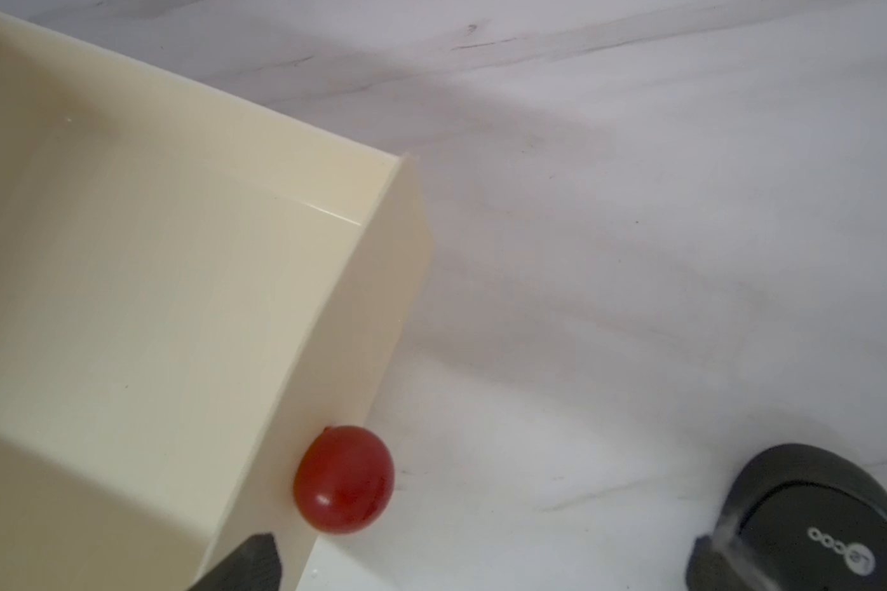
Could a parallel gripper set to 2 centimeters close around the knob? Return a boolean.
False
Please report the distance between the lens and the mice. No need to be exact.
16 centimeters.
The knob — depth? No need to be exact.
13 centimeters.
